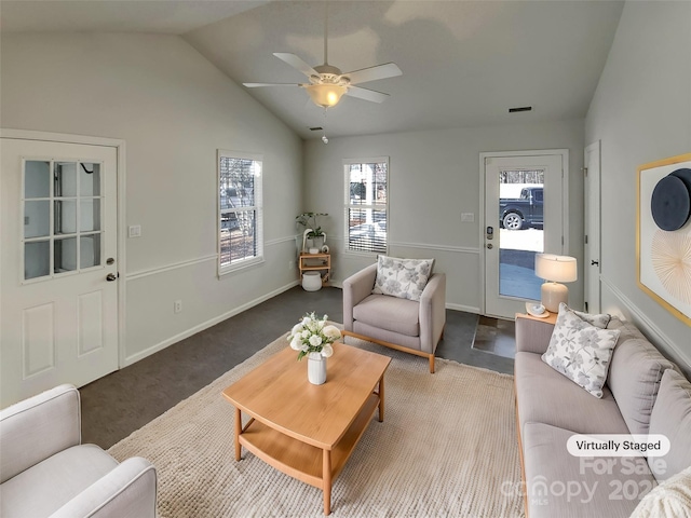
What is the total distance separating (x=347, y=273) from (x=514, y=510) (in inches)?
165

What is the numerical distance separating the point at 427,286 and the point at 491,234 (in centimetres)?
169

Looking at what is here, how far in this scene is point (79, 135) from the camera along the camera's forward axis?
2.65m

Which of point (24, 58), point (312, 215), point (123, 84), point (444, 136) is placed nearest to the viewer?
point (24, 58)

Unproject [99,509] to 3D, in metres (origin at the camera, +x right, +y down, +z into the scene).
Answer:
(-0.76, 0.78, 1.03)

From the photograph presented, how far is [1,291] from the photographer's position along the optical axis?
2305 millimetres

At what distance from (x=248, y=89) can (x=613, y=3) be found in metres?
3.71

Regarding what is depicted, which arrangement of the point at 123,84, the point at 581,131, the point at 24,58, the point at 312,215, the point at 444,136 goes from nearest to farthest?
the point at 24,58, the point at 123,84, the point at 581,131, the point at 444,136, the point at 312,215

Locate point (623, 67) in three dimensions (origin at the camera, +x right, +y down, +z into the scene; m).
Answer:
(2.03, -1.40, 2.44)

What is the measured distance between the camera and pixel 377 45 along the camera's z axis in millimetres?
3098

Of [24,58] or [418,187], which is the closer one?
[24,58]

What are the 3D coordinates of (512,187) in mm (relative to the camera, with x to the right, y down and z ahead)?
(2104, -906, 4211)

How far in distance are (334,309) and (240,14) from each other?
3.45m

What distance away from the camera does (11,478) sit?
1.32 meters

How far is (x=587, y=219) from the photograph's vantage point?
12.2ft

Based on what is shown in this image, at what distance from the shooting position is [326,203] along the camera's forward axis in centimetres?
566

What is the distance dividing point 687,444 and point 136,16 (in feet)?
13.6

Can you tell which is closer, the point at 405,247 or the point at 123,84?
the point at 123,84

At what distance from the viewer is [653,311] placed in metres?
1.94

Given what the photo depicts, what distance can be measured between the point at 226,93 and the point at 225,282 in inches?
90.9

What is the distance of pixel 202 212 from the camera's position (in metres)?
3.87

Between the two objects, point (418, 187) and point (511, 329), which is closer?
point (511, 329)

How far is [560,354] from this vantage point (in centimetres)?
207
